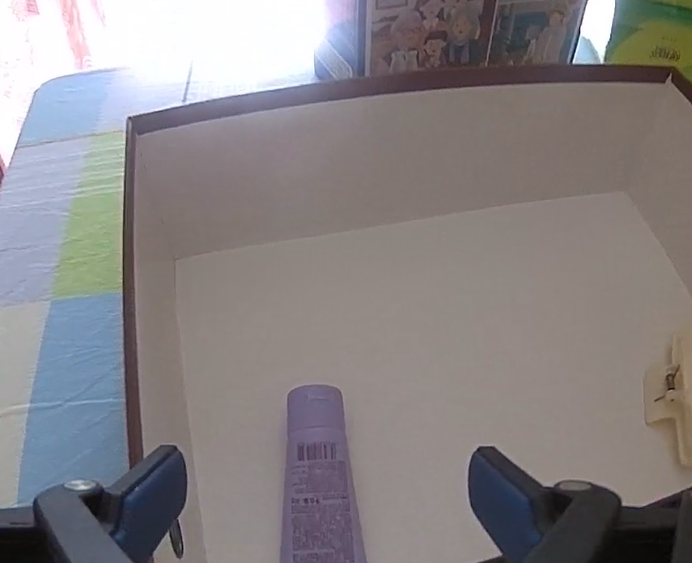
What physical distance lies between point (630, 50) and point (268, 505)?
0.523 m

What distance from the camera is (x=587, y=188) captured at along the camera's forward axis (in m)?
0.416

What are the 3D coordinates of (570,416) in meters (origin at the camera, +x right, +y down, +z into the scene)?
(0.126, 0.075, 0.317)

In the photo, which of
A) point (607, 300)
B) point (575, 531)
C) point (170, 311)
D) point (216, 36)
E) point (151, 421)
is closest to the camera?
point (575, 531)

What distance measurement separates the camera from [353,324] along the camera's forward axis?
35.3cm

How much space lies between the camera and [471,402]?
12.74 inches

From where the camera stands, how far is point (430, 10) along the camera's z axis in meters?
0.409

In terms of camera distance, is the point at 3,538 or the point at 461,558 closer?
the point at 3,538

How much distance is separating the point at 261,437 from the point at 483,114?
0.731 feet

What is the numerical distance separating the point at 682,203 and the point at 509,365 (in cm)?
17.1

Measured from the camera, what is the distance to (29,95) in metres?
1.320

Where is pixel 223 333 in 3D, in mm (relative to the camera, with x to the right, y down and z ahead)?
(-71, 30, 346)

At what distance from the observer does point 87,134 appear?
0.467 meters

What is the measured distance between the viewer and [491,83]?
1.074 feet

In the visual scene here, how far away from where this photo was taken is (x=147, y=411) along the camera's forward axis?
0.697ft

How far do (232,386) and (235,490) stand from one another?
0.060 m

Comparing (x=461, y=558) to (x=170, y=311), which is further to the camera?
(x=170, y=311)

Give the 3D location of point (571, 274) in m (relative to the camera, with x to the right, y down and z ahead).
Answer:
(0.148, -0.006, 0.379)

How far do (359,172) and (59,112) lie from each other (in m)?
0.311

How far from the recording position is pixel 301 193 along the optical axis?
360 mm

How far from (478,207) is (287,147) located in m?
0.148

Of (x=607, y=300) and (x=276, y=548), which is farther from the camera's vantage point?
(x=607, y=300)

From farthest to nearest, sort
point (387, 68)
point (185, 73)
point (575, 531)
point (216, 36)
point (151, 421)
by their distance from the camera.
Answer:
point (216, 36), point (185, 73), point (387, 68), point (151, 421), point (575, 531)
